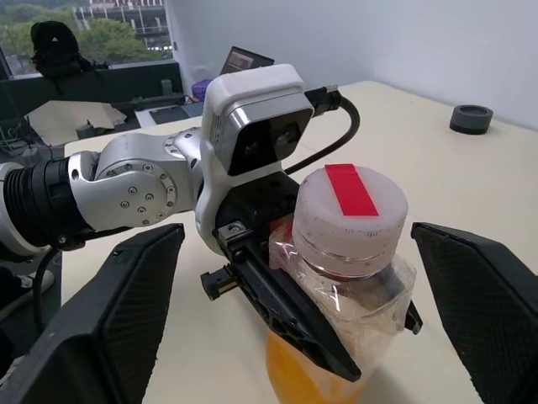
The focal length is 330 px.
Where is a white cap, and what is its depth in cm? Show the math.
Location: (330, 232)
Edges: (296, 207), (400, 233)
Apparent size = √((400 − 296)² + (233 − 207)²) = 107 px
Actual size ≈ 3.3 cm
Depth = focal length × actual size / apparent size = 330 × 3.3 / 107 = 10.2 cm
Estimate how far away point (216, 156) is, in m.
0.15
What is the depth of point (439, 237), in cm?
8.9
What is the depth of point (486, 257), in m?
0.07
